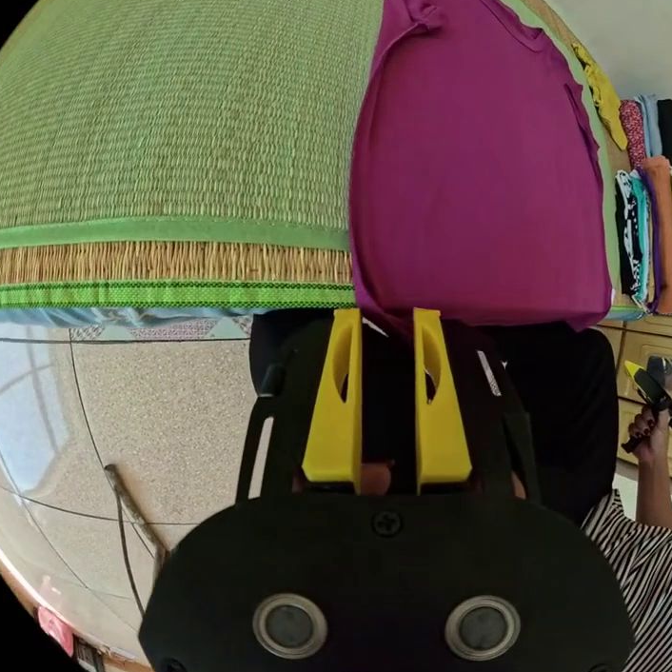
Operator: Tell me how far into the scene the flat purple sleeveless shirt at <474, 170> sits, measured from the camera. A rough figure will do. Use a full sentence.
Robot: The distance from the camera to the flat purple sleeveless shirt at <474, 170> is 216 millimetres.
Operator: Depth reading at the spot at pixel <246, 323>? A rough figure will do. Use a full sentence.
Robot: The range from the camera to the spot at pixel <246, 323> is 735 millimetres.
Operator: Distance of the spot at pixel <549, 140> from the lens? A rough figure will do. Use a full sentence.
Robot: The z-distance from the camera to the spot at pixel <549, 140> is 257 millimetres.
Operator: For the spot at pixel <320, 473> and the spot at pixel <305, 151>, whose distance to the camera is larger? Use a full sentence.
Robot: From the camera's viewpoint, the farther of the spot at pixel <320, 473> and the spot at pixel <305, 151> is the spot at pixel <305, 151>.
